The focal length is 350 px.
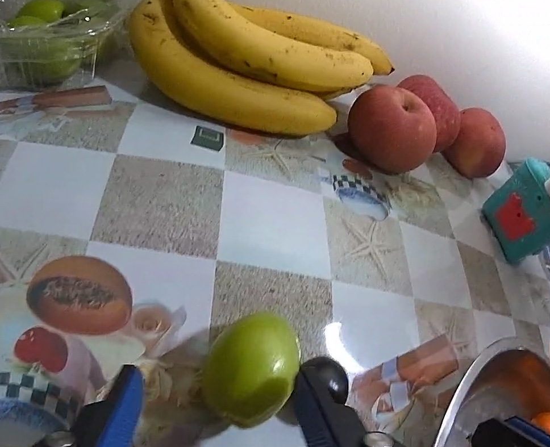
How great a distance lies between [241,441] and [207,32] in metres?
0.244

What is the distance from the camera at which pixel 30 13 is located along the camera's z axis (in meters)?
0.224

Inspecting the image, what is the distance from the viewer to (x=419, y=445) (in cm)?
16.4

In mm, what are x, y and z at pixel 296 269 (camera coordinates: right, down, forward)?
(12, 25, 194)

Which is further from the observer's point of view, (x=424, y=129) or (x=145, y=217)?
(x=424, y=129)

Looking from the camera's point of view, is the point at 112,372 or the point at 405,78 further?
the point at 405,78

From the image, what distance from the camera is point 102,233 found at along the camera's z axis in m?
0.165

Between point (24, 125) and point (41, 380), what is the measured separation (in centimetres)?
16.8

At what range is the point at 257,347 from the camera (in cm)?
12.8

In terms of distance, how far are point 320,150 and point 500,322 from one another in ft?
0.690

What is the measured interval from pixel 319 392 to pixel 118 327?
3.81 inches

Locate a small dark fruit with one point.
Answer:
[326, 375]

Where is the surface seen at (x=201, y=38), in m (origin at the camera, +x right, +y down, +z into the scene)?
(-0.045, -0.131, 0.216)

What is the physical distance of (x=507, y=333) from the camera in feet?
0.805

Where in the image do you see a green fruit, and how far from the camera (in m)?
[249, 370], 0.121 m

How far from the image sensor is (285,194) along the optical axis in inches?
8.77

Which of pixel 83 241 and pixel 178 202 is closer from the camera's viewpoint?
pixel 83 241

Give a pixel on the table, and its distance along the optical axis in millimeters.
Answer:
[266,199], 214 millimeters

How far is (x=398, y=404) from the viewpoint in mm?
174

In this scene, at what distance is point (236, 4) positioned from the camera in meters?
0.240
